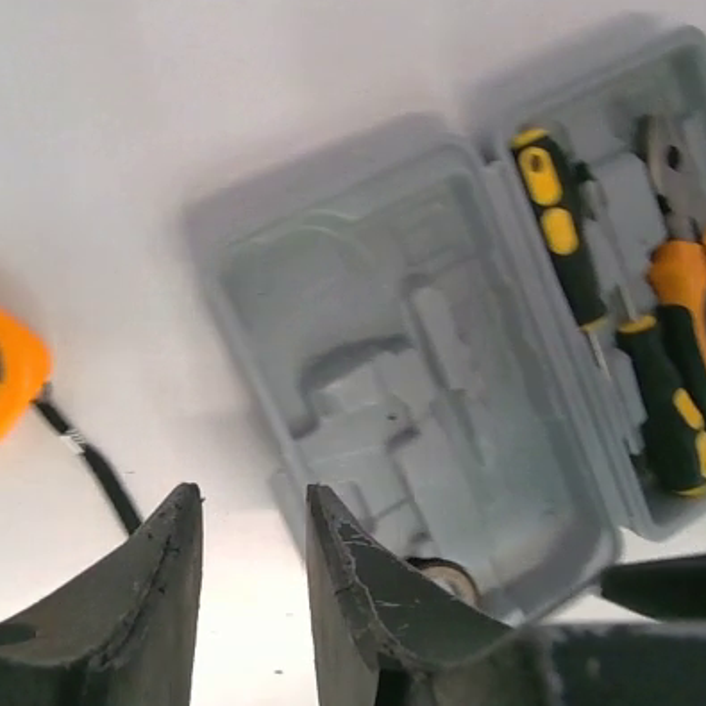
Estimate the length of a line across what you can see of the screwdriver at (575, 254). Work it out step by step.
Actual size ≈ 8.8 cm
Edges: (531, 127), (601, 326)
Size in pixels = √((601 - 531)² + (326 - 127)²) = 211 px
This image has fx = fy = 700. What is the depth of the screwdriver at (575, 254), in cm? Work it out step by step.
Depth = focal length × actual size / size in pixels = 700 × 8.8 / 211 = 29.2 cm
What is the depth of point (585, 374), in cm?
29.1
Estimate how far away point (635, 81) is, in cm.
30.2
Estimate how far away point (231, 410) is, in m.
0.272
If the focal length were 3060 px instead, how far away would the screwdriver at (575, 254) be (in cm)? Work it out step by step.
Depth = focal length × actual size / size in pixels = 3060 × 8.8 / 211 = 127.6 cm
